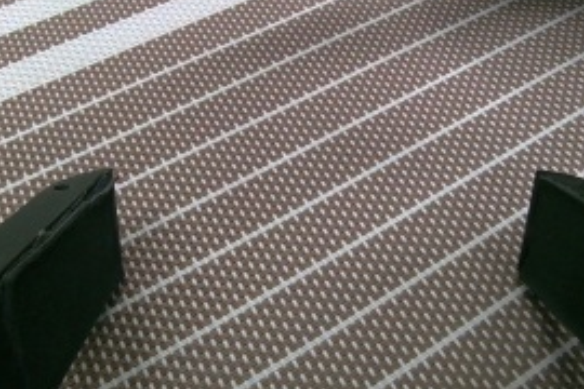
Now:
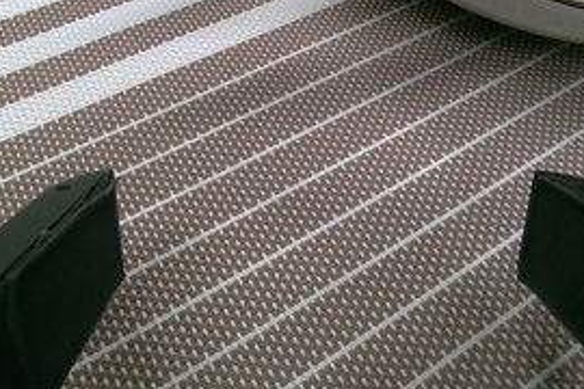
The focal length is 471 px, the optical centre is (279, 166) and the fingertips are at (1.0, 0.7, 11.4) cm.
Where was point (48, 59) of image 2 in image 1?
[66, 12]
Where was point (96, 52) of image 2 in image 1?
[114, 5]
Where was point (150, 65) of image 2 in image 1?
[171, 17]
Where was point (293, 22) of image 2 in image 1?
out of view
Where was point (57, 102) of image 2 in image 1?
[74, 55]
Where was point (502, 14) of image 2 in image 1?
out of view
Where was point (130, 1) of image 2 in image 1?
out of view
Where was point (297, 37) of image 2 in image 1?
out of view
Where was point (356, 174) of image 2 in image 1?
[373, 133]
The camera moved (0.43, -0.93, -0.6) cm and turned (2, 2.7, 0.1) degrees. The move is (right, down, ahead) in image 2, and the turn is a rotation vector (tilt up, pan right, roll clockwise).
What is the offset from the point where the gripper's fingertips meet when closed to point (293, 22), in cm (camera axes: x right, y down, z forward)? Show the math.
Same point in image 1: out of view, so can't triangulate
Depth ≈ 14.9 cm
Right of the camera = (x − centre x) × depth / focal length = (293 − 279) × 14.9 / 471 = 0.4 cm
Down from the camera = (y − centre y) × depth / focal length = (22 − 166) × 14.9 / 471 = -4.6 cm
From the fingertips = (right, down, depth) − fingertips = (0.4, -4.6, 14.9) − (1.0, 0.7, 11.4) = (-0.6, -5.3, 3.5) cm
Between the fingers? no
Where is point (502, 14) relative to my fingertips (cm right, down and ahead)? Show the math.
Same point in image 1: out of view, so can't triangulate
Depth ≈ 12.3 cm
Right of the camera = (x − centre x) × depth / focal length = (502 − 279) × 12.3 / 471 = 5.8 cm
Down from the camera = (y − centre y) × depth / focal length = (14 − 166) × 12.3 / 471 = -4.0 cm
From the fingertips = (right, down, depth) − fingertips = (5.8, -4.0, 12.3) − (1.0, 0.7, 11.4) = (4.8, -4.7, 0.9) cm
Between the fingers? no
